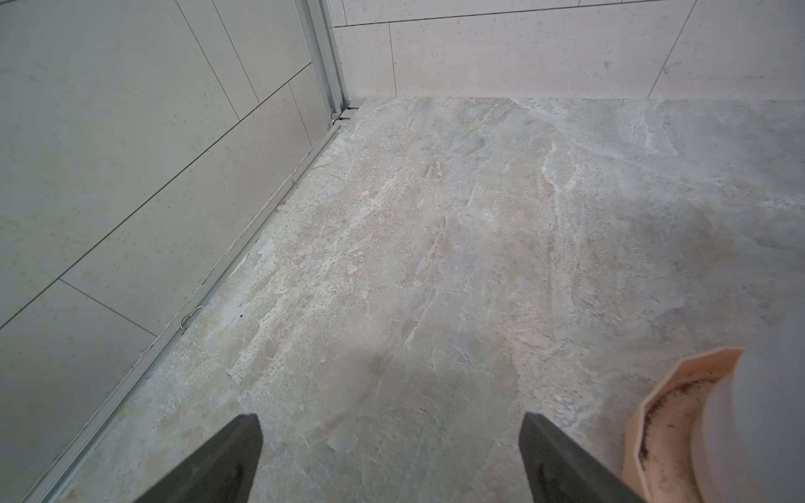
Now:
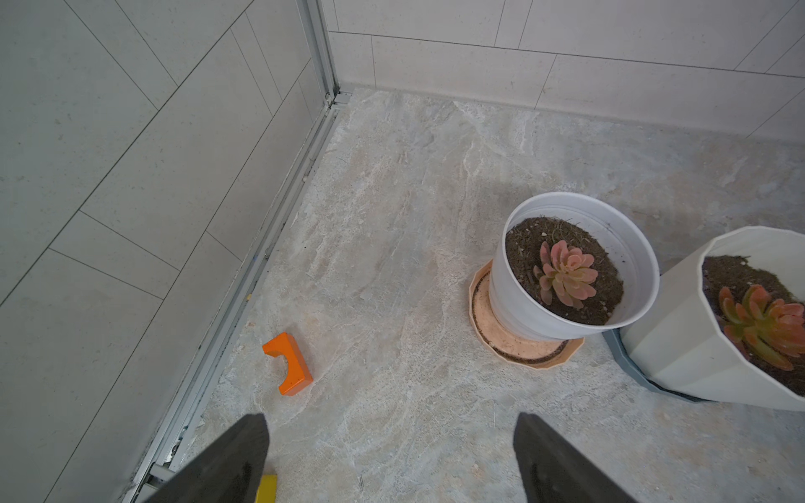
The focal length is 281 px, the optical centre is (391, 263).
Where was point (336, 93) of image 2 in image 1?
[344, 109]
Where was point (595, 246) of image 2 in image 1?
out of view
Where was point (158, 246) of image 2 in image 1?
out of view
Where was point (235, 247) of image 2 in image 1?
[135, 313]
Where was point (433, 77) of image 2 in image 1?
[478, 72]
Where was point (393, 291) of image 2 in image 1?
[409, 435]
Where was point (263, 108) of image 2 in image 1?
[219, 99]
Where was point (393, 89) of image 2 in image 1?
[420, 96]
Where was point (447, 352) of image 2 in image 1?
out of view
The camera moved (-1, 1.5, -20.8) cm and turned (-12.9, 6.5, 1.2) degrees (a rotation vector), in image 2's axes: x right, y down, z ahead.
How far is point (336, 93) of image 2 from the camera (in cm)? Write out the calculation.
In image 1: (344, 109)
Lens distortion: small, but non-square pixels can throw off triangulation
Depth by eye ≈ 56.9 cm
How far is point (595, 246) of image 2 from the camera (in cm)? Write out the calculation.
In image 1: out of view, so can't triangulate
Depth by eye ≈ 28.9 cm
